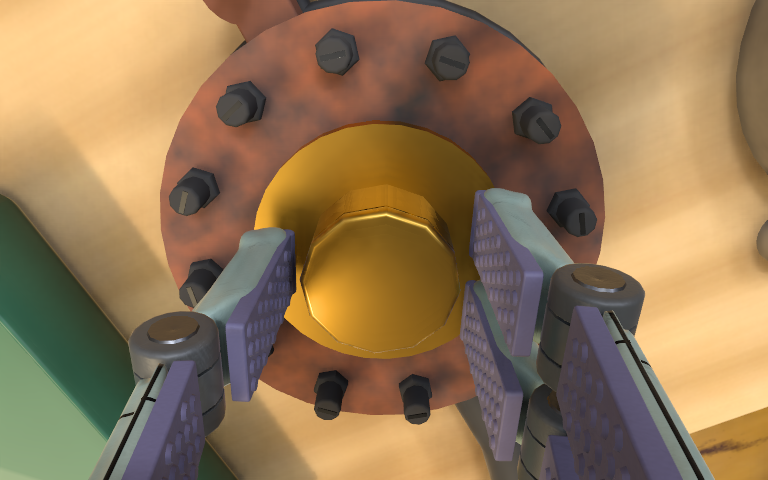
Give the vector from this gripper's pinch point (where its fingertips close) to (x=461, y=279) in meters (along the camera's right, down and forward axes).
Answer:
(0.023, -0.002, 0.024)

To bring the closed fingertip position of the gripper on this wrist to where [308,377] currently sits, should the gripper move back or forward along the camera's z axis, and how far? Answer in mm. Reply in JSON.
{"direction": "forward", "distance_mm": 48}

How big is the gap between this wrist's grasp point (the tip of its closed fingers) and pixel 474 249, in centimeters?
2.7

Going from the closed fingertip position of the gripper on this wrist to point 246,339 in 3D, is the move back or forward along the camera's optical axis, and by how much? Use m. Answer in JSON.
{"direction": "back", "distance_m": 0.029}

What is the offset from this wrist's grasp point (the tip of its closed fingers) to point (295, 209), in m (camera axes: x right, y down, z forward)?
(-0.023, -0.022, 0.016)

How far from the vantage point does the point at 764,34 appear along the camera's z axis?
181 millimetres

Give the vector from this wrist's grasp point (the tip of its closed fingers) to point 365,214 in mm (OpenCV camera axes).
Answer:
(-3, -19, -5)

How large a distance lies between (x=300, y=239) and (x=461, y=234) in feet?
0.147

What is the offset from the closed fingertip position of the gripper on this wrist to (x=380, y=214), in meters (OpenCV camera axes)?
(0.000, -0.019, -0.005)

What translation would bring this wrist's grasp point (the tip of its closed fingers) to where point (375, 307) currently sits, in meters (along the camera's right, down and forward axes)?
(-0.001, 0.004, 0.004)

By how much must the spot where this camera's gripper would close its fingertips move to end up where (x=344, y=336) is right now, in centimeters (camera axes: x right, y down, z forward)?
(-0.9, 1.1, 0.8)

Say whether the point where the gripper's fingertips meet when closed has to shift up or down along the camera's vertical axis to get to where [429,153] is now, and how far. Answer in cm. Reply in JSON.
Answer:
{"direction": "up", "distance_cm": 3.6}

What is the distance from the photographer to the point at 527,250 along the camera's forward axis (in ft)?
0.337

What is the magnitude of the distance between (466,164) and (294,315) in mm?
67

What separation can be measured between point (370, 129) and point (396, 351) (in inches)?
2.68

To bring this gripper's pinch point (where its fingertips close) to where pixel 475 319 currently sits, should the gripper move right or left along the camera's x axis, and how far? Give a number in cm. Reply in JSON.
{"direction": "right", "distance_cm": 2.4}

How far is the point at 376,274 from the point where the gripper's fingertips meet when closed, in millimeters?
5

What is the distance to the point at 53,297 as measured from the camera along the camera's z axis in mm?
212

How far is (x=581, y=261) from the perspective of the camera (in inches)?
6.32

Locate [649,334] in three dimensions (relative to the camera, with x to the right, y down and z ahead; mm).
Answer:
(119, 42, 241)
